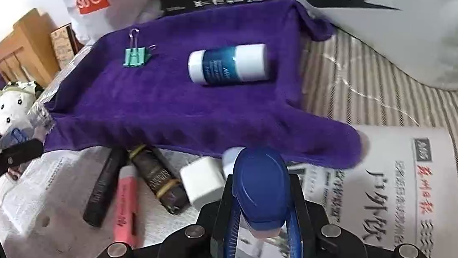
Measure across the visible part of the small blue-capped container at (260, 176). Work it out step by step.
True size ≈ 2.3 cm
Edge pixels: (234, 195), (290, 190)
Apparent size = √((290 − 234)² + (195 − 190)²) = 56 px
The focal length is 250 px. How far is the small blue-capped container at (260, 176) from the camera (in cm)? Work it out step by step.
Distance from the camera = focal length × true size ÷ apparent size = 250 × 2.3 ÷ 56 = 10.3 cm
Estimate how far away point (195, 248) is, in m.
0.07
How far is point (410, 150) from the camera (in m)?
0.16
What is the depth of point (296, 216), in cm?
8.7
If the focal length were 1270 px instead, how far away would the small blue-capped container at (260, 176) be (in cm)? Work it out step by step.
Distance from the camera = focal length × true size ÷ apparent size = 1270 × 2.3 ÷ 56 = 52.2 cm
